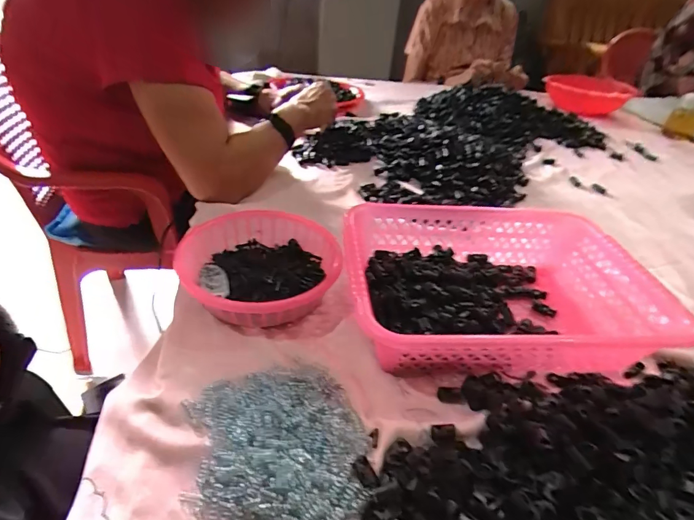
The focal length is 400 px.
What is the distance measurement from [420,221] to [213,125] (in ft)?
0.991

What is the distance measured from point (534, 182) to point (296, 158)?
44.5 cm

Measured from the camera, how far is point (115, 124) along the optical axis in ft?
2.052

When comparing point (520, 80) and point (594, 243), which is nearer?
point (594, 243)

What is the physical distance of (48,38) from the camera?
58.6cm

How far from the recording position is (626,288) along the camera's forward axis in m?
0.427

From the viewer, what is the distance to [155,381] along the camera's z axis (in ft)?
1.125

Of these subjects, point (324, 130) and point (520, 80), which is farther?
point (520, 80)

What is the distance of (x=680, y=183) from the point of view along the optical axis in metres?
0.783

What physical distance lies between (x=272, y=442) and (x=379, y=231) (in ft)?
0.894

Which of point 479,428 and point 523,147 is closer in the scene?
point 479,428

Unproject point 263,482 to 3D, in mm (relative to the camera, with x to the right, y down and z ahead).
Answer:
(-59, 156, 273)

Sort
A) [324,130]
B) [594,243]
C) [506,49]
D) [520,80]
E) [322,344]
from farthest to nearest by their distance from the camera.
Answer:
[506,49]
[520,80]
[324,130]
[594,243]
[322,344]

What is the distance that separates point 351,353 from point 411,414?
0.079m

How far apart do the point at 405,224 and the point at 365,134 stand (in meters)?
0.404

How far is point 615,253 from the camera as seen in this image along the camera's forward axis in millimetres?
449

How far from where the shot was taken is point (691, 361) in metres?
0.411

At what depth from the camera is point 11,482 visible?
0.307 m

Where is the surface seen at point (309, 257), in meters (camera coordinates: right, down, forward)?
(-0.046, -0.003, 0.482)

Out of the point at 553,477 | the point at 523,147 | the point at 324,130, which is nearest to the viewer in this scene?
the point at 553,477

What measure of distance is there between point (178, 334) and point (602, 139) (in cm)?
103.2

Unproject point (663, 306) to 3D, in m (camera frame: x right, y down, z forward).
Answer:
(0.305, 0.045, 0.384)

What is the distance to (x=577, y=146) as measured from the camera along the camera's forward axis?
0.928 m
